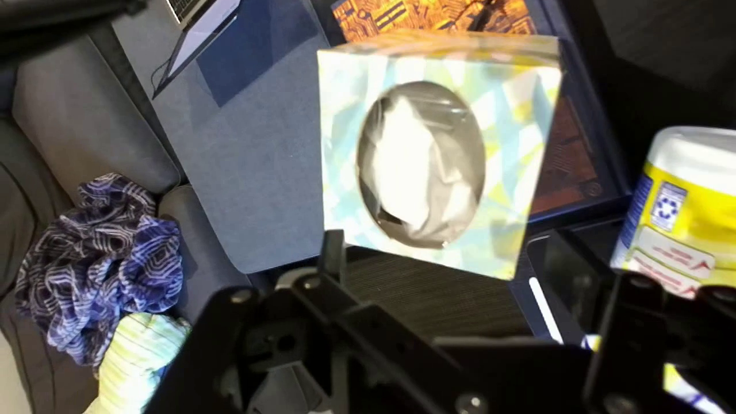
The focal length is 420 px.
distance the tissue box at pixel x=501, y=173 to the surface at x=60, y=286 (cm):
133
distance the grey sofa at pixel x=84, y=115 to the surface at x=263, y=80 (cm):
70
distance the surface at x=252, y=212 to the surface at x=73, y=210 (cm):
66
distance the surface at x=394, y=305 to the surface at x=145, y=71 (cm):
103
more remote of the grey sofa at pixel x=84, y=115 and the tissue box at pixel x=501, y=173:
grey sofa
viewer distance to the surface at x=394, y=305 (cm):
148
the surface at x=60, y=286 distance from lens (cm):
115
closer to camera (the surface at x=248, y=233 vs the surface at x=73, y=210):
surface at x=248, y=233
